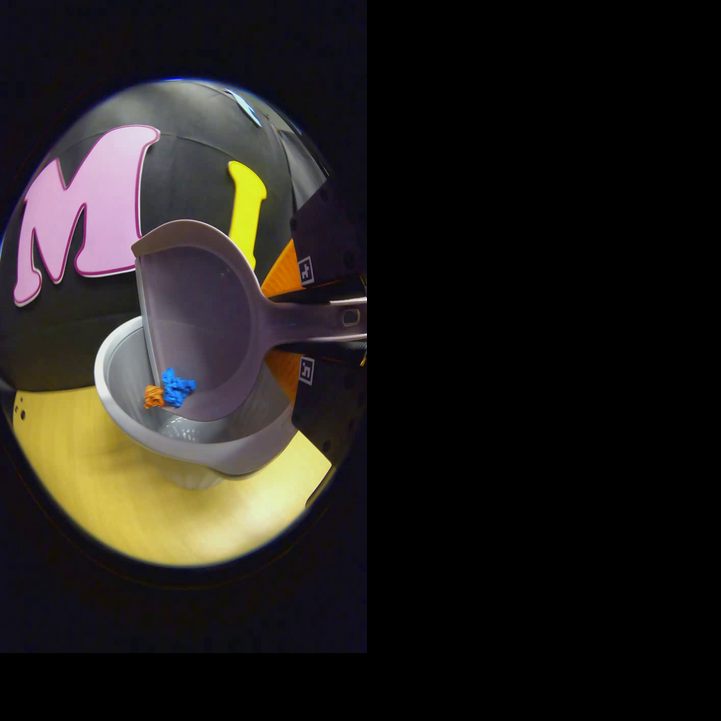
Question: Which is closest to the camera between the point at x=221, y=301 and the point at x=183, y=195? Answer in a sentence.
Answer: I'd say the point at x=221, y=301.

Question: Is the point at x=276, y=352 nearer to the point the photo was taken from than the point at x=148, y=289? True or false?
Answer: True.

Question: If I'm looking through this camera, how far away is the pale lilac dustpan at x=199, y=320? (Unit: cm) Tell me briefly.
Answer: 17.1cm or so.

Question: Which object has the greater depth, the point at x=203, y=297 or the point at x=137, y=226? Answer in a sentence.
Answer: The point at x=137, y=226 is further.

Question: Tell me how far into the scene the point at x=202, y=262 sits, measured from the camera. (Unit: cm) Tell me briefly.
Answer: About 15.7cm from the camera.

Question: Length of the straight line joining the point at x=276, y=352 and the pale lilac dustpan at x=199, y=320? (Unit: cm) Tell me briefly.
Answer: Just about 9.5cm.

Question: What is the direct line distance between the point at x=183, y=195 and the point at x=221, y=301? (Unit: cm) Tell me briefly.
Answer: roughly 30.0cm

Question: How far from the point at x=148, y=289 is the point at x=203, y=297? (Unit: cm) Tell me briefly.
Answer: Estimated: 7.5cm.

